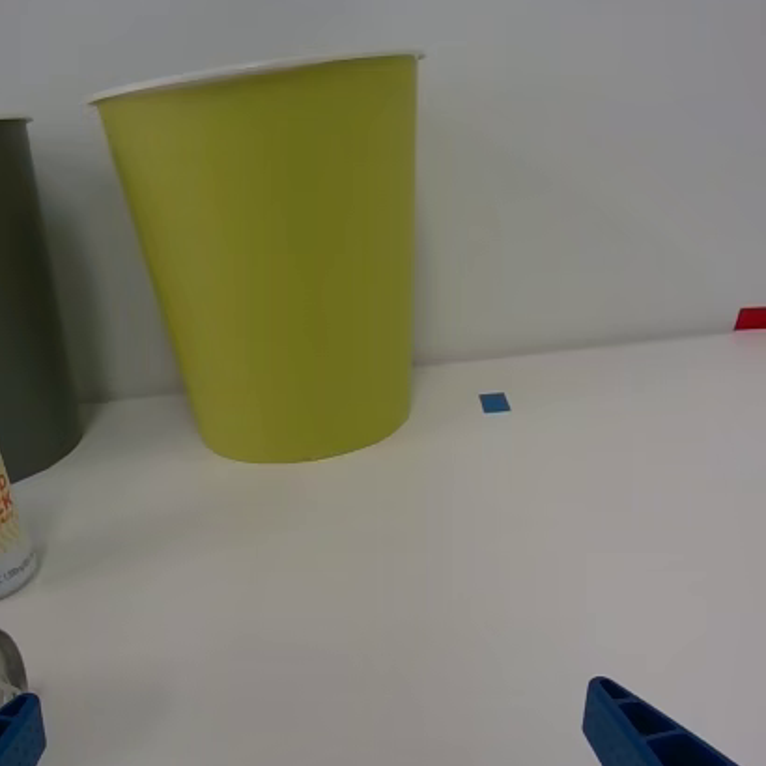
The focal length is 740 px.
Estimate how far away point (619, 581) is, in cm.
32.9
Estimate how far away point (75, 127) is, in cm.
55.5
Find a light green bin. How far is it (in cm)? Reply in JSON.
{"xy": [281, 249], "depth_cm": 41.8}
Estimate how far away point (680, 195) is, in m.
0.570
